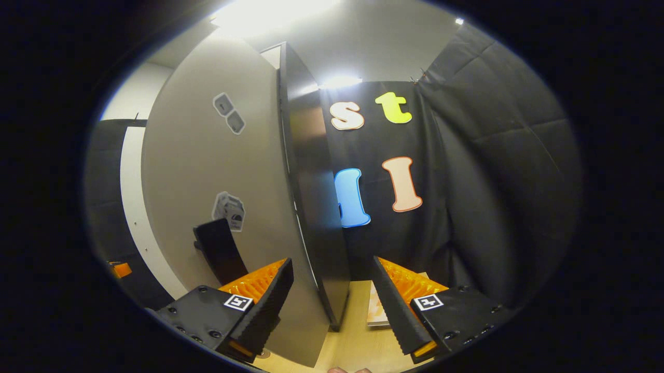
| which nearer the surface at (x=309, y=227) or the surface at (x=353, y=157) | surface at (x=309, y=227) |
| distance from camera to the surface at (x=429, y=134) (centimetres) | 84.8 |
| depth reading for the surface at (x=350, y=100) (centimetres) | 88.4 |
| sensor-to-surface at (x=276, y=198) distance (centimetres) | 23.8 |
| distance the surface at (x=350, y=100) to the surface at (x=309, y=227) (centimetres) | 93.3 |
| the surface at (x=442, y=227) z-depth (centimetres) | 77.1 |
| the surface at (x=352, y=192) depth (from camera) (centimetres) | 75.7 |
